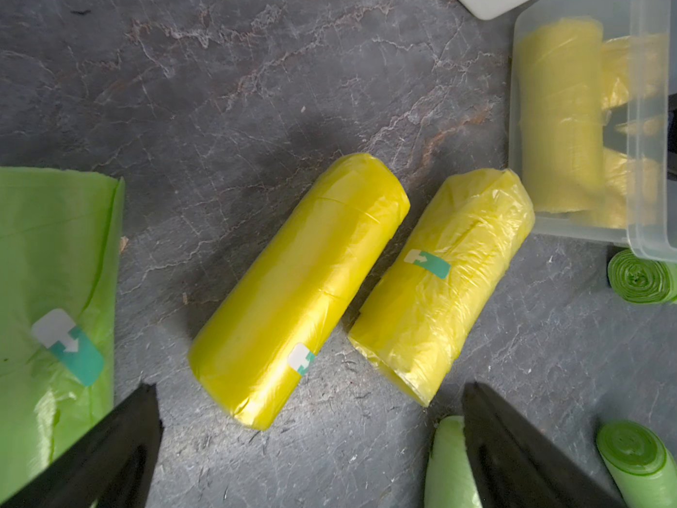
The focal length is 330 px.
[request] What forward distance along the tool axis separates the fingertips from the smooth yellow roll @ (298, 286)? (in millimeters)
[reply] 59
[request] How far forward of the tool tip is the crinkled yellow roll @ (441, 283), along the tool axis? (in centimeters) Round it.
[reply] 9
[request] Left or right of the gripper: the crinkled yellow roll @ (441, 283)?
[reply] right
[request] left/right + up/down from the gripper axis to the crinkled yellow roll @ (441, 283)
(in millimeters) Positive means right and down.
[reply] (75, 22)
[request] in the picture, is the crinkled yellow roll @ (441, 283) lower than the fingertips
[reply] no
